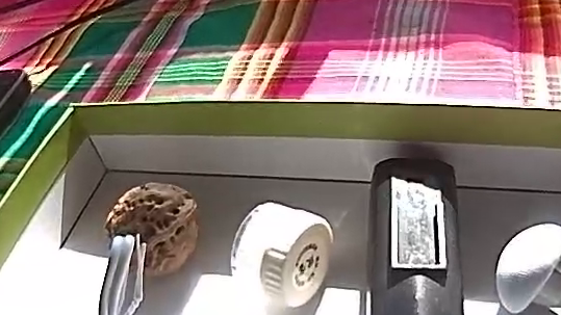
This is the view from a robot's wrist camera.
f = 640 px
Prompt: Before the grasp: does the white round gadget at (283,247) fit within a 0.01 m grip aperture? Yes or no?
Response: no

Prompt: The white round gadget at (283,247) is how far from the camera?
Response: 0.172 m

